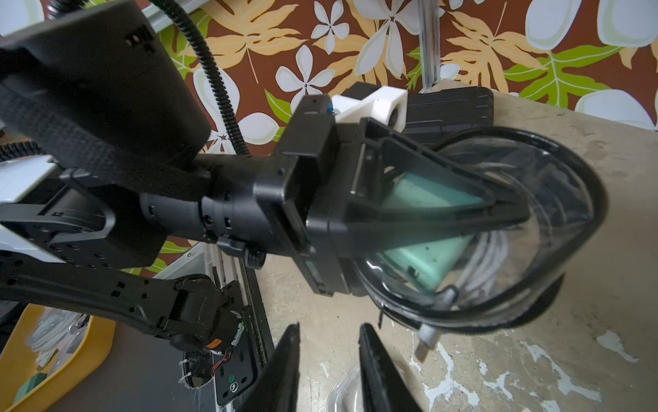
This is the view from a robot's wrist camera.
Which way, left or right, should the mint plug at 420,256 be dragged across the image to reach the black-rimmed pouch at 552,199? right
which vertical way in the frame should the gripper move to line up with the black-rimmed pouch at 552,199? up
